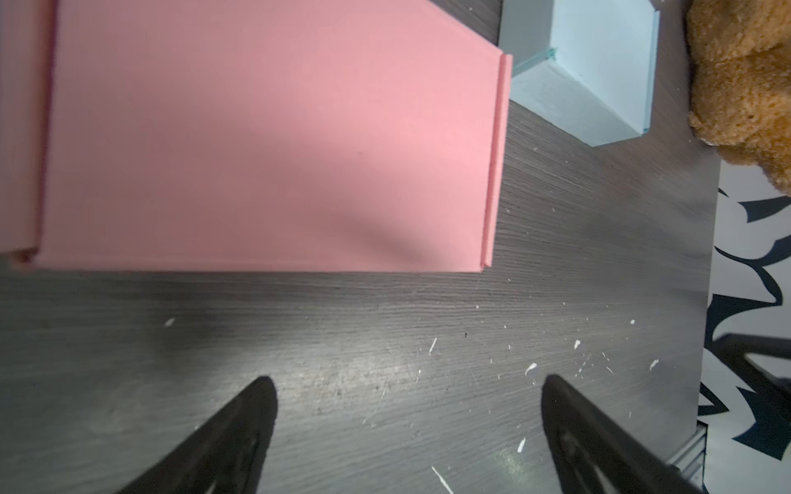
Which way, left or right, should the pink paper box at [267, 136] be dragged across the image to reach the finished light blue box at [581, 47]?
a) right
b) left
a)
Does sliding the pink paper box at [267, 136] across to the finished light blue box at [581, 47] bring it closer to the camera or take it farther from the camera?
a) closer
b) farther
b)
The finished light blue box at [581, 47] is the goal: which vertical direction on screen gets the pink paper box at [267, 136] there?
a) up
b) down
a)
